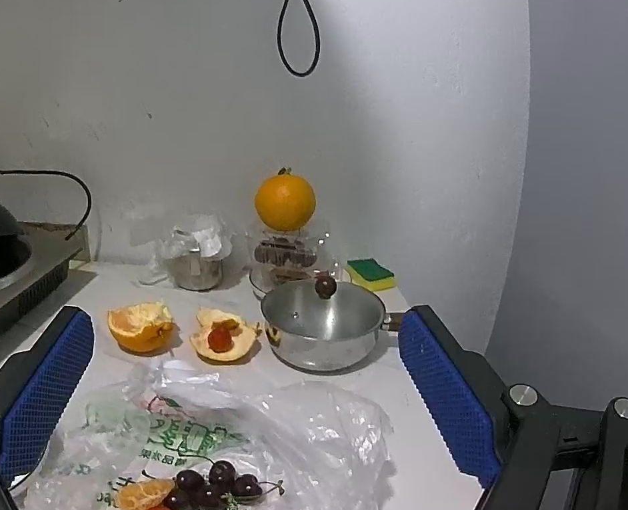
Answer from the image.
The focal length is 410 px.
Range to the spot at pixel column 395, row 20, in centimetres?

around 66.8 cm

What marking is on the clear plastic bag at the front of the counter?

The bag has green printed lettering on it.

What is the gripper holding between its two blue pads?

Nothing, it is open

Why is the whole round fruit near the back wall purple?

The whole round fruit near the back wall is orange, not purple.

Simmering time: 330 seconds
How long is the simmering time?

The simmering time is 330 seconds.

